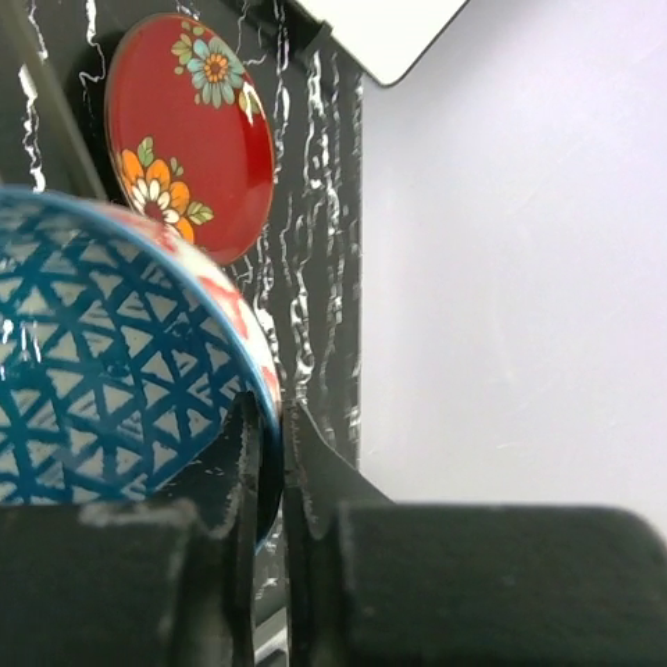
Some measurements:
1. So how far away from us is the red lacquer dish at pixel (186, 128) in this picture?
35.9 cm
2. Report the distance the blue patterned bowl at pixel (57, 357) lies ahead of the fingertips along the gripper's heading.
2.6 cm
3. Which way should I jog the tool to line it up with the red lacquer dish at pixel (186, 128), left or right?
left
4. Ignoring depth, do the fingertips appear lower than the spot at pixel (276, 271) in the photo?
yes
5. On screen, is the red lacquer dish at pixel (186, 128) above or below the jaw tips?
above
